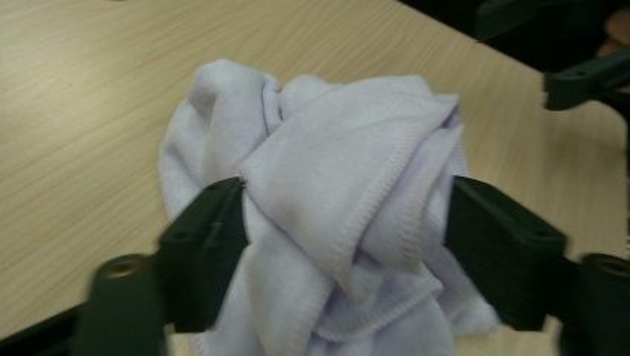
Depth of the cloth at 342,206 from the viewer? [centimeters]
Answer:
The cloth at 342,206 sits about 9.6 cm away.
